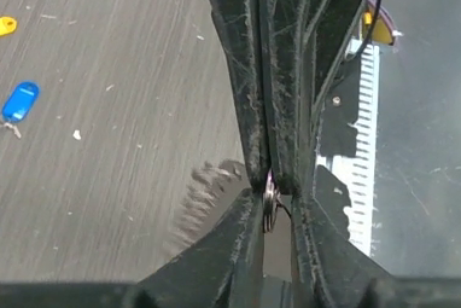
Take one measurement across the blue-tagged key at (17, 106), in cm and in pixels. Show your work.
Actual size ≈ 5.2 cm
Endpoints: (9, 127), (29, 81)
Size in pixels = √((29 - 9)² + (127 - 81)²) = 50 px
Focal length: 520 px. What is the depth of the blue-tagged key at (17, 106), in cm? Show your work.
Depth = focal length · actual size / size in pixels = 520 · 5.2 / 50 = 54.1 cm
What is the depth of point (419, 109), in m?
0.651
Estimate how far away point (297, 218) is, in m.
0.116
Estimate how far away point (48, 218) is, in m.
0.486
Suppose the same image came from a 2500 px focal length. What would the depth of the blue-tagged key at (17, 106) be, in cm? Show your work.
Depth = focal length · actual size / size in pixels = 2500 · 5.2 / 50 = 260.0 cm
